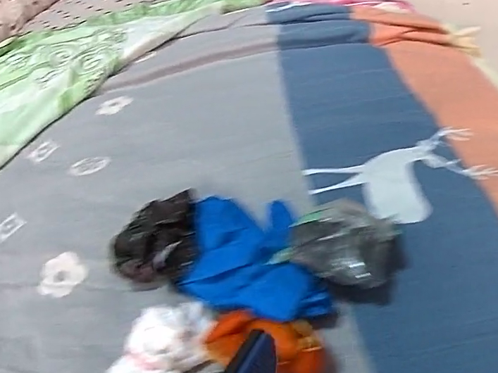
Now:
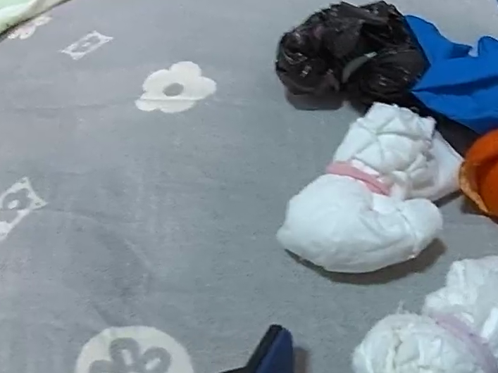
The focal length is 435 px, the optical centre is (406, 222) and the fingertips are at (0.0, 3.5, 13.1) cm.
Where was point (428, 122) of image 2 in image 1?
[196, 306]
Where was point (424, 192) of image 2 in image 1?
[184, 362]
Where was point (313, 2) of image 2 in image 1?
[158, 183]
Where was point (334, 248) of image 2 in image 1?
out of view
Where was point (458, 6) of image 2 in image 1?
[268, 164]
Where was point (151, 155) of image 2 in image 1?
[48, 330]
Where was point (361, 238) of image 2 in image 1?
out of view
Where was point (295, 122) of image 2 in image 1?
[129, 303]
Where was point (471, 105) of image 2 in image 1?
[217, 292]
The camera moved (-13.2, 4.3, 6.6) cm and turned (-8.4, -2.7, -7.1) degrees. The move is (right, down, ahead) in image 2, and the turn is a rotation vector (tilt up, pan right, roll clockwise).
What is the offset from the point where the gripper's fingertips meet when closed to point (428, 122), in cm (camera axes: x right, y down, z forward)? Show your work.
Same point in image 1: (196, 306)
Lens distortion: too large to triangulate
Estimated depth ≈ 17.9 cm
Right of the camera = (x − centre x) × depth / focal length = (428 − 406) × 17.9 / 435 = 0.9 cm
Down from the camera = (y − centre y) × depth / focal length = (122 − 222) × 17.9 / 435 = -4.1 cm
From the fingertips = (right, down, depth) − fingertips = (0.9, -4.1, 17.9) − (0.0, 3.5, 13.1) = (0.9, -7.6, 4.8) cm
Between the fingers? no
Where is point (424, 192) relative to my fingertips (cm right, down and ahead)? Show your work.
Same point in image 1: (184, 362)
Lens distortion: too large to triangulate
Estimated depth ≈ 16.5 cm
Right of the camera = (x − centre x) × depth / focal length = (424 − 406) × 16.5 / 435 = 0.7 cm
Down from the camera = (y − centre y) × depth / focal length = (192 − 222) × 16.5 / 435 = -1.1 cm
From the fingertips = (right, down, depth) − fingertips = (0.7, -1.1, 16.5) − (0.0, 3.5, 13.1) = (0.7, -4.6, 3.4) cm
Between the fingers? no
